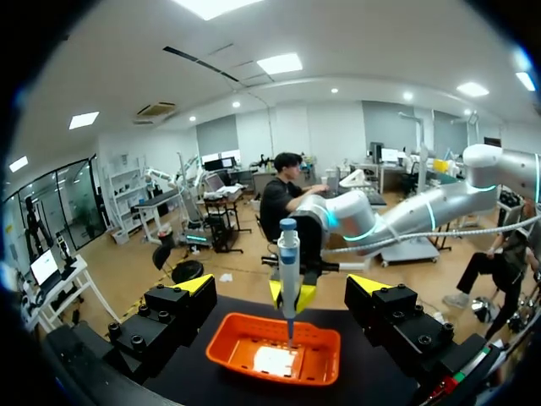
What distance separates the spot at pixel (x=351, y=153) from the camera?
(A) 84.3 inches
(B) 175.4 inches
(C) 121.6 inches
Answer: (B) 175.4 inches
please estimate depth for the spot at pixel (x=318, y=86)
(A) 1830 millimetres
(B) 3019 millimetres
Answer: (B) 3019 millimetres
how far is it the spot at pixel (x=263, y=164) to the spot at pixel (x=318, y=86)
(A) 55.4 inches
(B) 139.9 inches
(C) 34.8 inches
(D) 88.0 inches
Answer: (D) 88.0 inches
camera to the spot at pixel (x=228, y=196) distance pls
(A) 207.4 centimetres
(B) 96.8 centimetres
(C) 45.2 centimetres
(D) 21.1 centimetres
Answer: (A) 207.4 centimetres
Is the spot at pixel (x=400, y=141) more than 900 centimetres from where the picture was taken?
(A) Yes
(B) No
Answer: (B) No
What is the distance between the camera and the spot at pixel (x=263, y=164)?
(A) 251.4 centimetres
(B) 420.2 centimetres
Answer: (B) 420.2 centimetres
